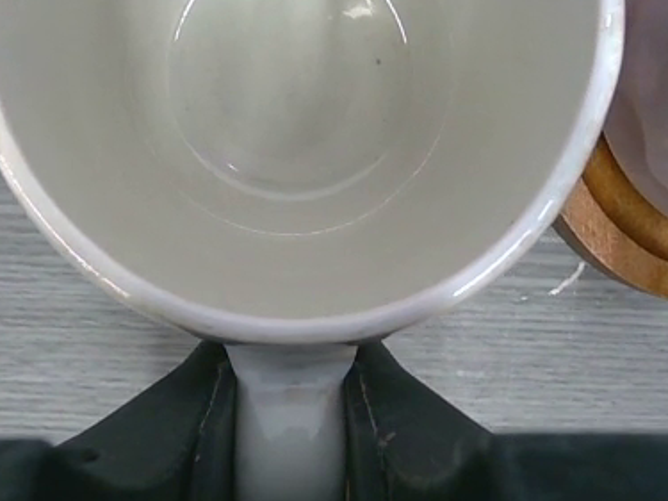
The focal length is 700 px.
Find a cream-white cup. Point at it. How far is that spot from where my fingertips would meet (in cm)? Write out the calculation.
Where the fingertips would meet: at (291, 325), depth ≈ 14.9 cm
Cream-white cup: at (294, 50), depth ≈ 16.2 cm
Ahead = object depth - fingertip depth = 16.2 - 14.9 = 1.3 cm
Right of the fingertips ≈ 0.0 cm
Down from the fingertips ≈ -6.2 cm
Total distance = sqrt(ahead^2 + right^2 + down^2) = sqrt(1.3^2 + 0.0^2 + (-6.2)^2) = 6.3 cm
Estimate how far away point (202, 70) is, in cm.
16.2
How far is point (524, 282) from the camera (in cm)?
18.4
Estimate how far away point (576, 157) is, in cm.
9.6
